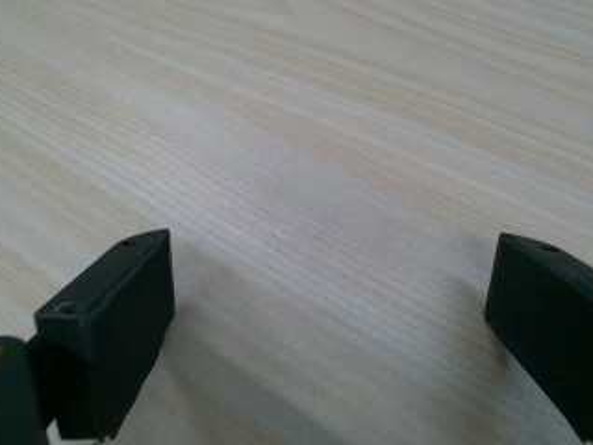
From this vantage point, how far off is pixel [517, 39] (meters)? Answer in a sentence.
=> Seen from the camera, pixel [517, 39] lies at a depth of 0.156 meters.
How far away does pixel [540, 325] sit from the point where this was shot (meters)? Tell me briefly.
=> The image puts pixel [540, 325] at a depth of 0.072 meters.
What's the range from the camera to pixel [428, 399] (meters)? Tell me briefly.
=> Along the camera's viewing axis, pixel [428, 399] is 0.096 meters out.
